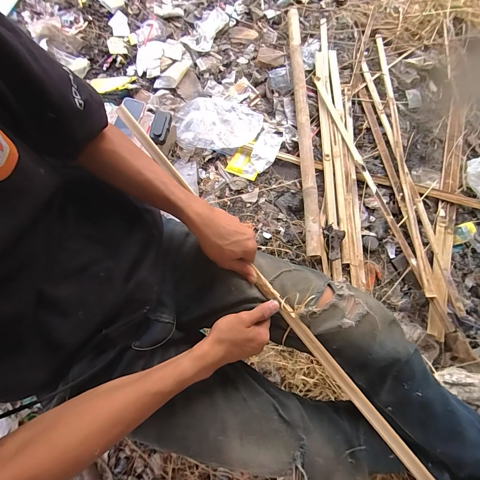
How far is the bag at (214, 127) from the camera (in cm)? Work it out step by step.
Opposite edges: (174, 122), (263, 124)
Physical size: about 29.7 cm
Apparent size = sqrt((263 - 174)^2 + (124 - 122)^2) = 89 px
Focal length: about 270 px
Depth = focal length * physical size / apparent size = 270 * 29.7 / 89 = 90.1 cm
